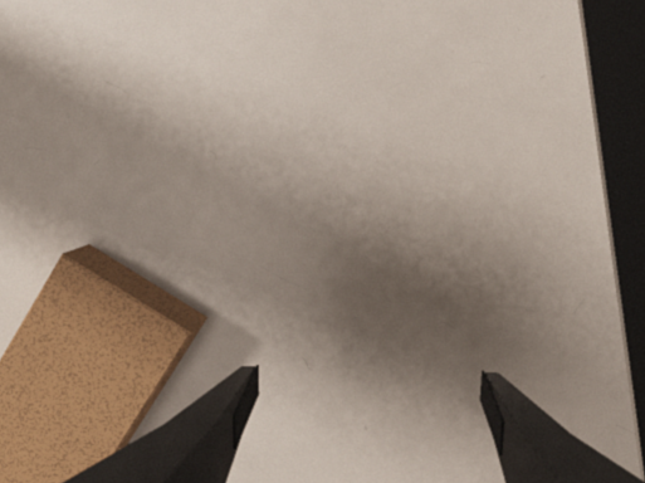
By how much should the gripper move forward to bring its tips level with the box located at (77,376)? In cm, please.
4.0 cm.
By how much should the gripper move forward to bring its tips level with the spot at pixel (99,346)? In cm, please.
4.1 cm.
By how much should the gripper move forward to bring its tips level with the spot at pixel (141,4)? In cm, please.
6.7 cm.
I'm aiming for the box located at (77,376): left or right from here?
Left.
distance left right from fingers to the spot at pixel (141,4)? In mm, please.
79 mm left.
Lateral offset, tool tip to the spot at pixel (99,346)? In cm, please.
9.2 cm left.
